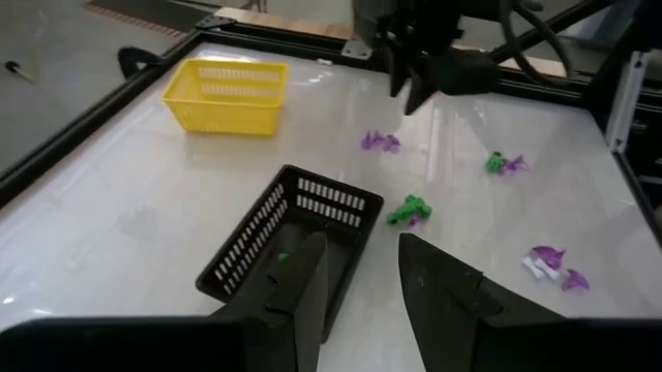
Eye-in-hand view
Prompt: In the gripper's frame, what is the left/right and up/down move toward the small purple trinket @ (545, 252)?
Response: Right 216 mm / down 130 mm.

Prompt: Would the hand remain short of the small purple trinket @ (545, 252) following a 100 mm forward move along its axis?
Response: Yes.

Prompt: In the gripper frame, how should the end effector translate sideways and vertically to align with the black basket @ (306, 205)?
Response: Left 41 mm / down 89 mm.

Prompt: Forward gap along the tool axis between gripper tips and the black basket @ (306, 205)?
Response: 248 mm.

